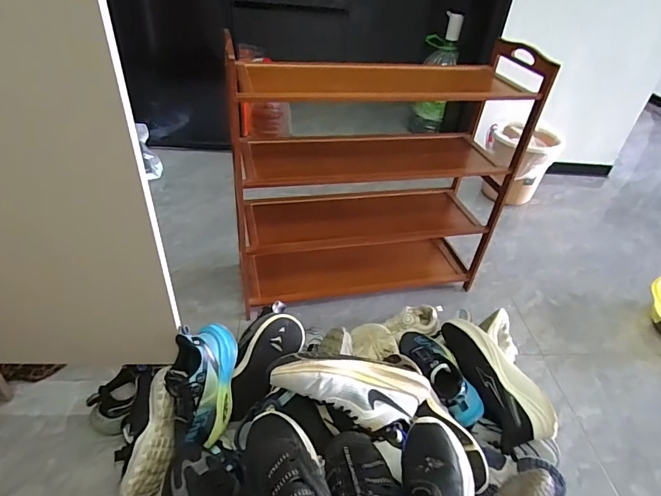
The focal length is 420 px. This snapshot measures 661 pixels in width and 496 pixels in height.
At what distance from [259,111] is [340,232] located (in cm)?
88.0

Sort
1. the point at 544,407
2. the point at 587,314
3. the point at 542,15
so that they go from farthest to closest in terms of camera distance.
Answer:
the point at 542,15
the point at 587,314
the point at 544,407

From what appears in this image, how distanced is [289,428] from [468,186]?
4.158ft

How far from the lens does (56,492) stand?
737mm

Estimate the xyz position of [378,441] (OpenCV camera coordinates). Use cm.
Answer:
(7.9, 31.9, 68.5)

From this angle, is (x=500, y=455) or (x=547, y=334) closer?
(x=500, y=455)

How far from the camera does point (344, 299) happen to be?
45.29 inches

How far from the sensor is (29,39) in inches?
27.62

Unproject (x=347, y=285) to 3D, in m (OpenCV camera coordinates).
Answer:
(0.052, 0.114, 1.259)

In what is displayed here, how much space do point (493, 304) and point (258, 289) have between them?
68.6 centimetres

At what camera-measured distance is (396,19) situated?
2387 mm

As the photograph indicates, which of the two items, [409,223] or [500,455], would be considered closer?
[500,455]

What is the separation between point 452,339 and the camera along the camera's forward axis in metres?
0.91

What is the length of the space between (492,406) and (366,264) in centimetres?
56.6

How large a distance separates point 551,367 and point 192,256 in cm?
100.8

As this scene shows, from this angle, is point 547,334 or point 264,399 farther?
point 547,334

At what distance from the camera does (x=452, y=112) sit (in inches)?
71.40

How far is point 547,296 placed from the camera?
1.25 meters

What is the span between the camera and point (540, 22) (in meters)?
1.77

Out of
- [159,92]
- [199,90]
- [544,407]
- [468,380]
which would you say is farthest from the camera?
[199,90]

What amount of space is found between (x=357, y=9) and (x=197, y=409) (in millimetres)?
2444

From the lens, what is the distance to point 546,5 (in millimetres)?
1717

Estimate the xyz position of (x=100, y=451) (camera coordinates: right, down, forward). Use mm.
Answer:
(-463, 410, 837)
